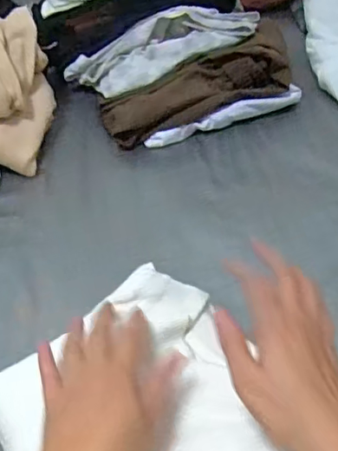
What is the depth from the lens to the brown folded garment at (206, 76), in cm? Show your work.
Opposite edges: (109, 135), (285, 46)
Physical size across the view ~ 28.1 cm
Apparent size = sqrt((285 - 109)**2 + (135 - 46)**2) = 197 px
Focal length ~ 530 px
Distance from the camera = focal length * physical size / apparent size = 530 * 28.1 / 197 = 75.6 cm
